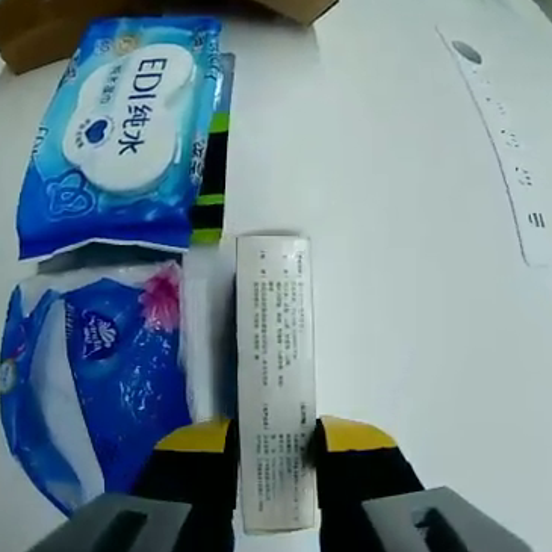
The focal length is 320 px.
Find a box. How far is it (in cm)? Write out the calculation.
Pixel: (276, 300)
Edges: (237, 384), (313, 383)
Size in the image = √((313 - 237)² + (384 - 383)²) = 76 px
True size ≈ 2.7 cm
Depth = focal length × true size / size in the image = 320 × 2.7 / 76 = 11.4 cm
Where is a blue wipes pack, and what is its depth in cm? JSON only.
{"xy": [114, 173], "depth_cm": 14.3}
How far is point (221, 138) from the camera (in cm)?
18.5
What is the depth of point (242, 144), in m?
0.190
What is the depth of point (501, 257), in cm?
19.7
